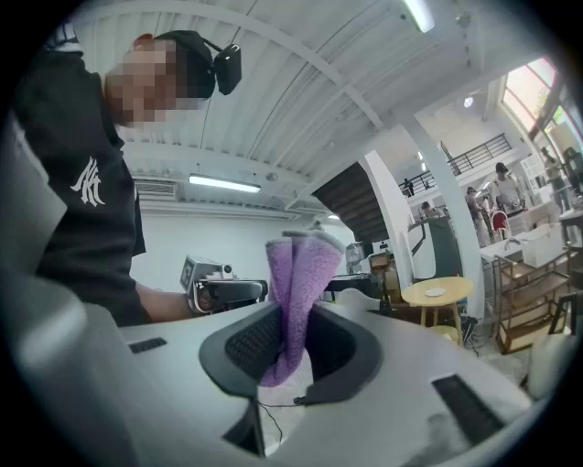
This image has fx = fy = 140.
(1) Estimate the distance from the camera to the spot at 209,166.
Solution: 2.1 metres
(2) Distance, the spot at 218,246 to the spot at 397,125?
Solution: 4.2 metres
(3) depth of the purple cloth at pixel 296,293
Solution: 0.1 metres
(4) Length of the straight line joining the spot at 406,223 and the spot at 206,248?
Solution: 4.6 metres
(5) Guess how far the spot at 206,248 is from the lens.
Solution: 3.0 metres
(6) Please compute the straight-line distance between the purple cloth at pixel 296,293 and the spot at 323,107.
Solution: 2.0 metres
